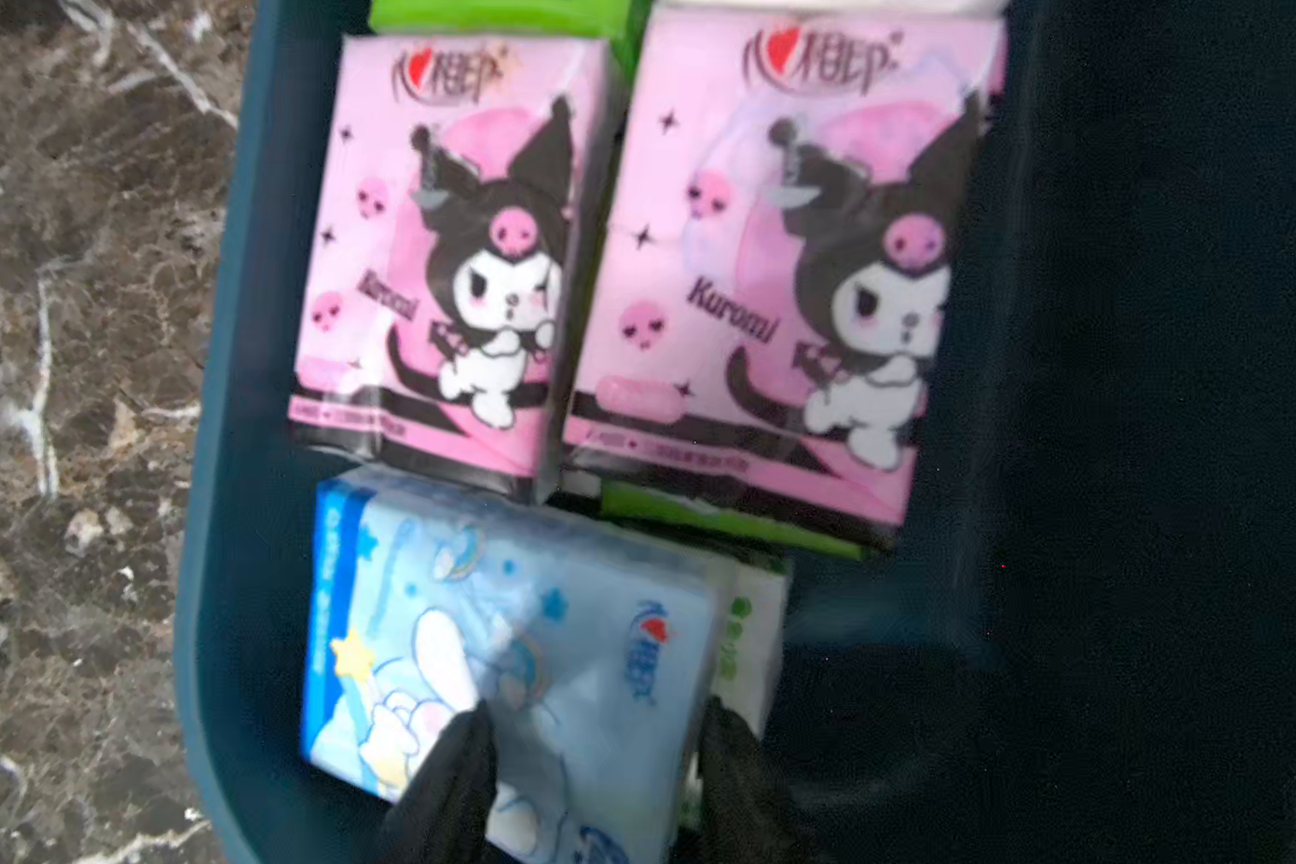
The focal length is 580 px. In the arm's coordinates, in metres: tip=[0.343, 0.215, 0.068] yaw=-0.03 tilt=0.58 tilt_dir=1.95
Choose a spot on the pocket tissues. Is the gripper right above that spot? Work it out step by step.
Pocket tissues: pixel (450, 247)
Where the gripper would land: (591, 732)
Gap right in the picture ≈ -0.023 m
Gap up in the picture ≈ 0.074 m
Picture right, in the arm's axes = (cos(yaw), sin(yaw)) = (cos(-0.03), sin(-0.03)) = (1.000, -0.030)
Picture up, in the arm's axes = (-sin(yaw), cos(yaw)) = (0.030, 1.000)
Move = gap right · picture right + gap up · picture up = -0.023 · (1.000, -0.030) + 0.074 · (0.030, 1.000) = (-0.021, 0.075) m
Goal = tip + move = (0.343, 0.215) + (-0.021, 0.075) = (0.322, 0.290) m
Length of the move = √((-0.021)² + 0.075²) = 0.078 m
Lined up (within 0.02 m)? 0.078 ≥ 0.02, so no
